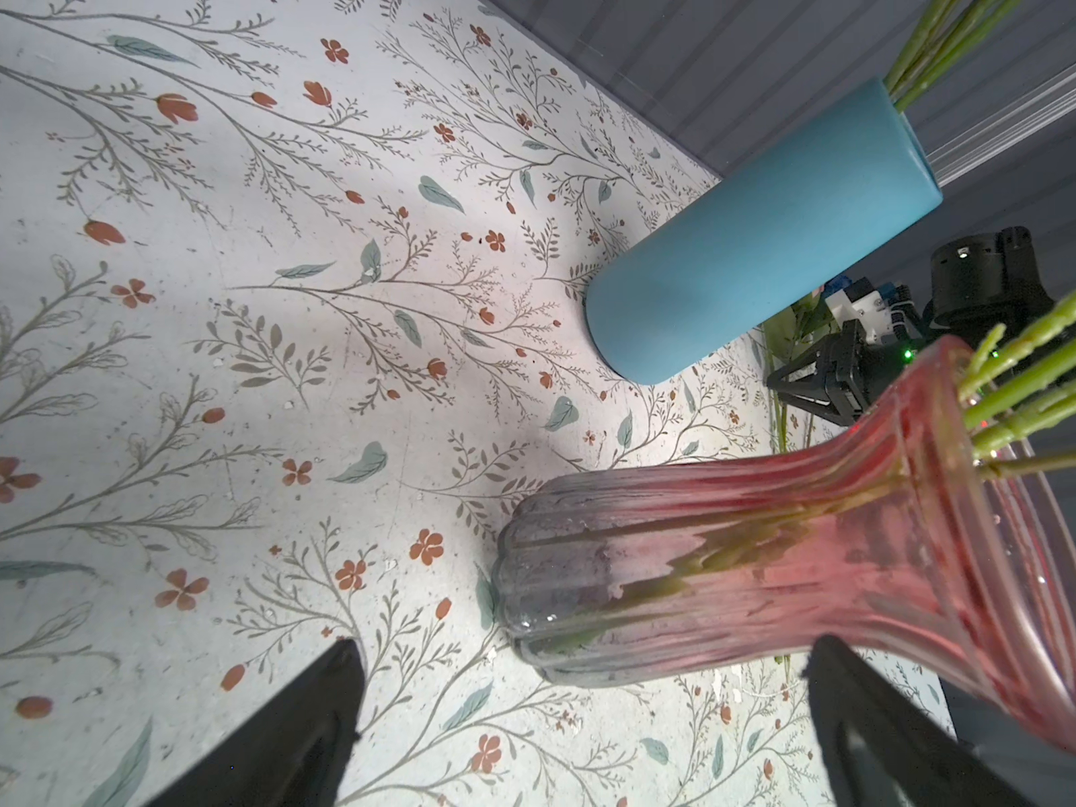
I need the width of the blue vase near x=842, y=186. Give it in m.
0.080 m.
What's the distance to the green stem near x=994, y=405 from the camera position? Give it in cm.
12.8 cm.
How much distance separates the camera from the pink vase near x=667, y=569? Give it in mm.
171 mm.
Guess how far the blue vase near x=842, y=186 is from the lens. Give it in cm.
22.7 cm.
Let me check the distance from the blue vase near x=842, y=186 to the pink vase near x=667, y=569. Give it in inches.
7.7 in.
